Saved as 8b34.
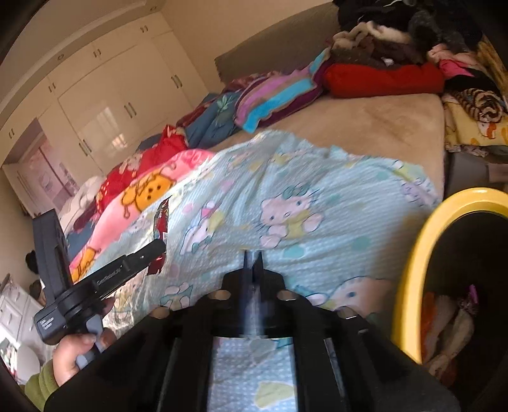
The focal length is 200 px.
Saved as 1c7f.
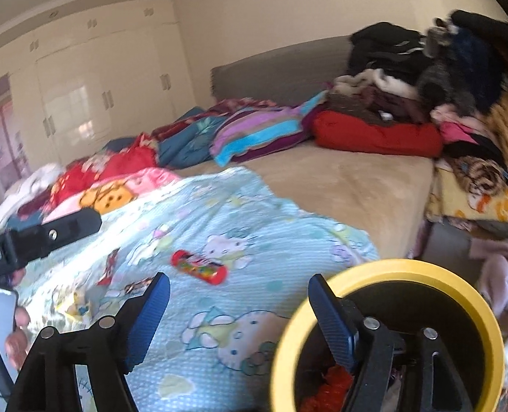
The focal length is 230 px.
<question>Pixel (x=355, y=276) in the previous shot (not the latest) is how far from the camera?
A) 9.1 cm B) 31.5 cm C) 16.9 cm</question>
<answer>C</answer>
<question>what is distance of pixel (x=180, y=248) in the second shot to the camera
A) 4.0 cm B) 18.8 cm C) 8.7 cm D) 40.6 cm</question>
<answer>D</answer>
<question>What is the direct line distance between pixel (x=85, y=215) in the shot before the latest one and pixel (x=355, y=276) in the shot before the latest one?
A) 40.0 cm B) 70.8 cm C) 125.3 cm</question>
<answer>C</answer>
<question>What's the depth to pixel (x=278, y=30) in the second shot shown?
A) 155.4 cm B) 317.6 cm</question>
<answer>A</answer>
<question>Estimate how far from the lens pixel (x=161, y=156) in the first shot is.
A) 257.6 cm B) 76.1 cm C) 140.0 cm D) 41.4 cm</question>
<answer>B</answer>
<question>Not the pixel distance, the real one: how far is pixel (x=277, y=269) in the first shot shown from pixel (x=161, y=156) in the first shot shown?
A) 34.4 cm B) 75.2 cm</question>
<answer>B</answer>
